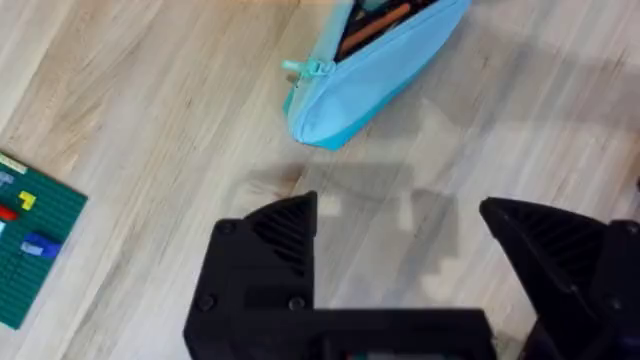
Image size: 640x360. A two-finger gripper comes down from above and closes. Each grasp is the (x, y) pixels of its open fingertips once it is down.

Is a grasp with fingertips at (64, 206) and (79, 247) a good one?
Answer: No

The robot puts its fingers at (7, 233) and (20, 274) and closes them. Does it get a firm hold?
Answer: No

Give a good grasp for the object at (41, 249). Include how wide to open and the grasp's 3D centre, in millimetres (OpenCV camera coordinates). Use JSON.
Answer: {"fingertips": [[27, 258], [49, 229]], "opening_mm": 38, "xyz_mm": [-295, 63, 387]}

